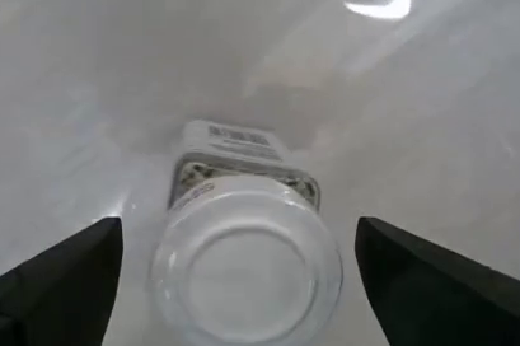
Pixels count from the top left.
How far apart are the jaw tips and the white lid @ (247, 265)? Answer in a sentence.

The gap from the gripper tips to the white lid @ (247, 265) is around 1.6 centimetres.

